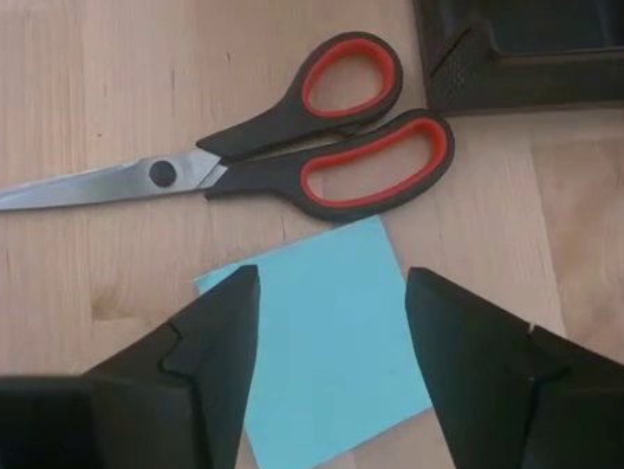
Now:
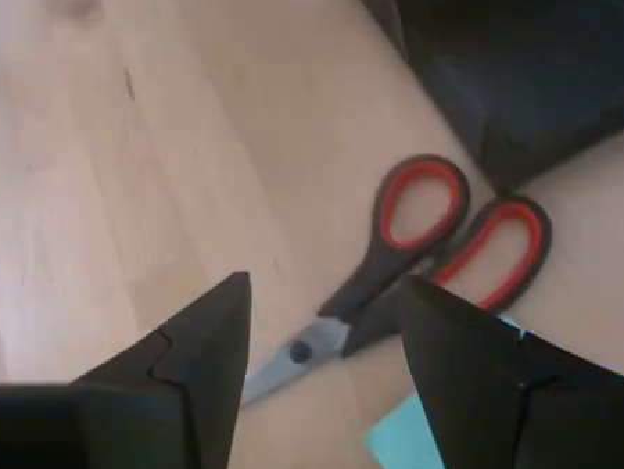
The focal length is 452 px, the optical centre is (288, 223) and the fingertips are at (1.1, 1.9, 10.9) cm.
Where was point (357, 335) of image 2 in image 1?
[230, 182]
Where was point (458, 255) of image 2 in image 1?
[362, 146]
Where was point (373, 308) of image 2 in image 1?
[256, 163]
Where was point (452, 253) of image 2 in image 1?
[358, 141]
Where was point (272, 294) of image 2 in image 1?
[155, 104]
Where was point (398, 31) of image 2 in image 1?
out of view
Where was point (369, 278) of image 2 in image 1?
[265, 131]
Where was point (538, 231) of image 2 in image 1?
[441, 157]
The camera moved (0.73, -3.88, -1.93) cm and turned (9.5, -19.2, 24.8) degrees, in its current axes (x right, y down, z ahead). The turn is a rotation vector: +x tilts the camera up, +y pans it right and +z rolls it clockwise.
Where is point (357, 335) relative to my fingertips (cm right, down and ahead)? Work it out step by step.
In image 1: (230, 182)
Lens distortion: small
Corrected for the turn = (230, 182) rotated by (-9.5, 19.2, -24.8) degrees = (383, 251)
Shift in y = 251 - 335 = -84 px
Pixels from centre = 251 - 223 = 28 px
Depth = (focal length · move down - pixels from centre · move ahead) / shift = (452 · (-3.88) - 28 · (-1.93)) / (-84) = (-1753.76 - (-54.04)) / (-84) = -1699.72 / (-84) = 20.2 cm
Right of the camera = (x - centre x) · depth / focal length = (357 - 288) · 20.2 / 452 = 3.1 cm
Down from the camera = (y - centre y) · depth / focal length = (335 - 223) · 20.2 / 452 = 5.0 cm
From the fingertips = (right, down, depth) - fingertips = (3.1, 5.0, 20.2) - (1.1, 1.9, 10.9) = (2.0, 3.1, 9.3) cm
Between the fingers? no
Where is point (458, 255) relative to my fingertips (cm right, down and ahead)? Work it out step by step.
In image 1: (362, 146)
Lens distortion: small
Corrected for the turn = (362, 146) rotated by (-9.5, 19.2, -24.8) degrees = (497, 156)
Shift in y = 156 - 255 = -99 px
Pixels from centre = 156 - 223 = -67 px
Depth = (focal length · move down - pixels from centre · move ahead) / shift = (452 · (-3.88) - (-67) · (-1.93)) / (-99) = (-1753.76 - 129.31) / (-99) = -1883.07 / (-99) = 19.0 cm
Right of the camera = (x - centre x) · depth / focal length = (458 - 288) · 19.0 / 452 = 7.1 cm
Down from the camera = (y - centre y) · depth / focal length = (255 - 223) · 19.0 / 452 = 1.3 cm
From the fingertips = (right, down, depth) - fingertips = (7.1, 1.3, 19.0) - (1.1, 1.9, 10.9) = (6.0, -0.6, 8.1) cm
Between the fingers? no
